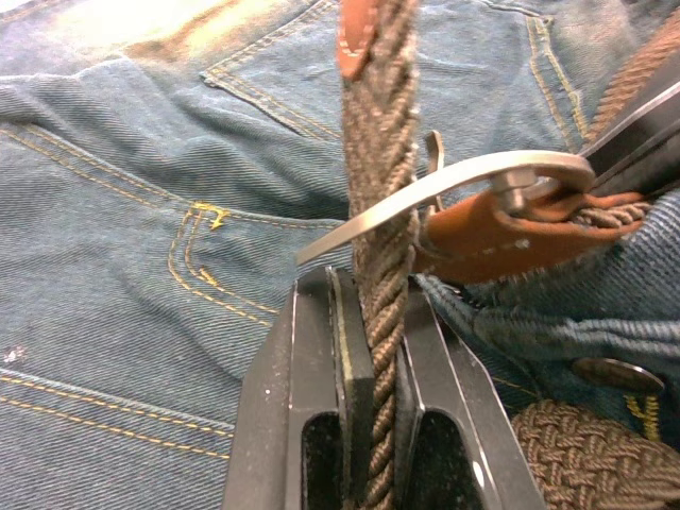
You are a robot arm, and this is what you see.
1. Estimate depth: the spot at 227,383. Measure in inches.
4.8 inches
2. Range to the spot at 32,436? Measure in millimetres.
119 millimetres
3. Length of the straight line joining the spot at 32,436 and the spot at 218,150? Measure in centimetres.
12.0 centimetres
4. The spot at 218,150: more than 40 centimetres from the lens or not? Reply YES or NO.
NO
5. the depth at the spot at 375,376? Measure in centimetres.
6.3 centimetres
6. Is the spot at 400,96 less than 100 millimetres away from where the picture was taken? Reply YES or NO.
YES
